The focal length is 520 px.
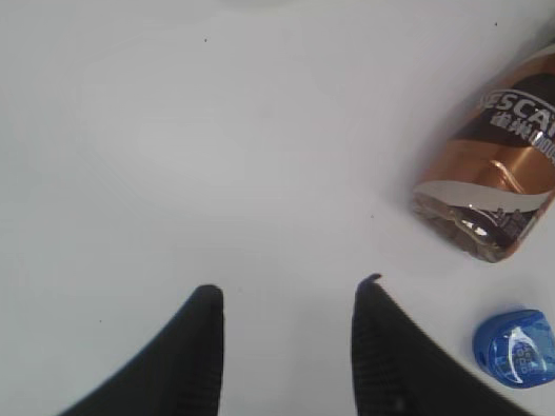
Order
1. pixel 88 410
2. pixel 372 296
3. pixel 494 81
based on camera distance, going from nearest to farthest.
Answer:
1. pixel 88 410
2. pixel 372 296
3. pixel 494 81

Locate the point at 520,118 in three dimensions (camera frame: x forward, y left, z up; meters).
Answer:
(0.240, -0.113, 0.042)

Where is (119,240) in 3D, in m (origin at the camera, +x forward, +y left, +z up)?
(0.285, 0.086, -0.018)

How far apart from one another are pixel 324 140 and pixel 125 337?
0.502 ft

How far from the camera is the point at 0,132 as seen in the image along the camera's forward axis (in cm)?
28.4

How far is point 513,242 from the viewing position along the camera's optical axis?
0.241m

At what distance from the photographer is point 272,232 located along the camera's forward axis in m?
0.289

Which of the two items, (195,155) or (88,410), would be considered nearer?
(88,410)

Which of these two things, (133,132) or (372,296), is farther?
(133,132)

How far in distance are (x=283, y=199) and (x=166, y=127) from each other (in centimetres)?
7.7

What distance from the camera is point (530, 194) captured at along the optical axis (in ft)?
0.779

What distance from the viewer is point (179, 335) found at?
0.094 meters

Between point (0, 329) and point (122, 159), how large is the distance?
110mm

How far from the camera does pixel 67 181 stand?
28.5 centimetres

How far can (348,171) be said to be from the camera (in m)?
0.291

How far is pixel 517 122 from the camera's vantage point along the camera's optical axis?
9.46 inches

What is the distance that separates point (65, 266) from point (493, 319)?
0.235 meters

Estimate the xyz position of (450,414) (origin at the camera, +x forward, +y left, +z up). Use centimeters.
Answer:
(7.1, -2.3, -2.8)

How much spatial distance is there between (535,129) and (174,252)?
19.1 centimetres

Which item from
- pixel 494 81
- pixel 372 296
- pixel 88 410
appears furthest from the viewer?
pixel 494 81

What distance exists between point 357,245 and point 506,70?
13.3 centimetres

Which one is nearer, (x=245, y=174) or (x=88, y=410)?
(x=88, y=410)

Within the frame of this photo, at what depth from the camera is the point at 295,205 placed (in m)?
0.290
